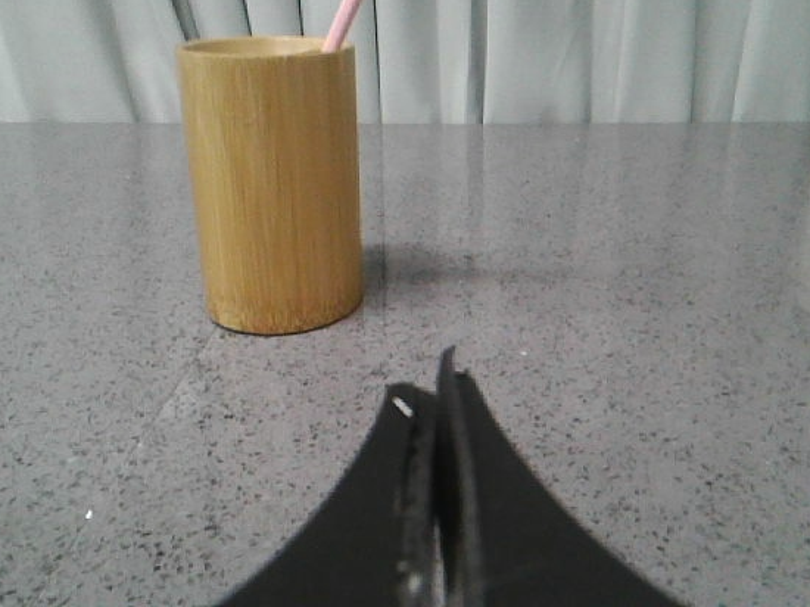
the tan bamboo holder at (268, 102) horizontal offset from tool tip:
left by 69 mm
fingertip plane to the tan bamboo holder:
210 mm
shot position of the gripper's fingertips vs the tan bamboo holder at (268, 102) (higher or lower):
lower
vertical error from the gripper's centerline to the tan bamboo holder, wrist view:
up by 16 mm
